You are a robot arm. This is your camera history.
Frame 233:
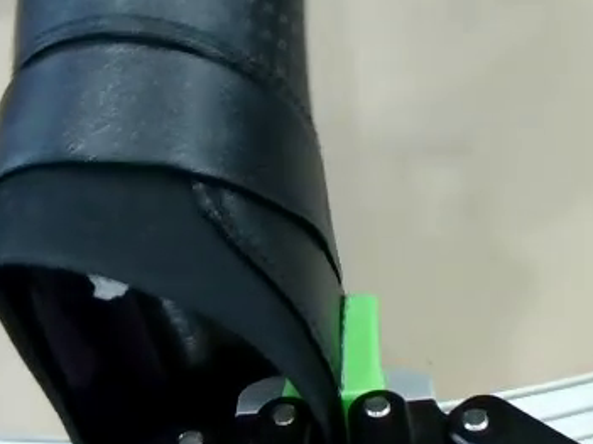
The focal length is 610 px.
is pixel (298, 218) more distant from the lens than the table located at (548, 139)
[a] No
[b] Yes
a
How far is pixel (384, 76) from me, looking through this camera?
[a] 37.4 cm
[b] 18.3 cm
a
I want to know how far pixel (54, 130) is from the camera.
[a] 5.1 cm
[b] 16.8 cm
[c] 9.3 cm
c
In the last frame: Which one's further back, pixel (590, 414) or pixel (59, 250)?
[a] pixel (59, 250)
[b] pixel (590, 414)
b
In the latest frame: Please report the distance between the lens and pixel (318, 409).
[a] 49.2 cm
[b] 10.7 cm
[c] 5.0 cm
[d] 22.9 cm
b
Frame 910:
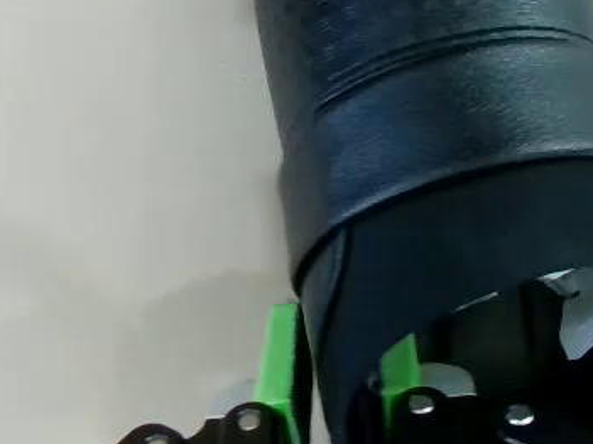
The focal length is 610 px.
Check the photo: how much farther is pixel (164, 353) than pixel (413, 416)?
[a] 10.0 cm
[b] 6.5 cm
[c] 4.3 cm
a
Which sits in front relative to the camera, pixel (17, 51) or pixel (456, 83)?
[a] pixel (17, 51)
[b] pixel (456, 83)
b
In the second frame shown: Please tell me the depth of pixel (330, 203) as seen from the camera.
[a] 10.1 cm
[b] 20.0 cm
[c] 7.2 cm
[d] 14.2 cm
a
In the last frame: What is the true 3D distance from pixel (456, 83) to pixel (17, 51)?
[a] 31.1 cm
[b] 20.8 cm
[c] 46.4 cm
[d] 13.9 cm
d
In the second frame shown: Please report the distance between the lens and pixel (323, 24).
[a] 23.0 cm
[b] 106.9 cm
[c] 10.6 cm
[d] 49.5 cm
c
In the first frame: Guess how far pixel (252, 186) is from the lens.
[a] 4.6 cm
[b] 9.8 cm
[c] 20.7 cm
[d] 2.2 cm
b
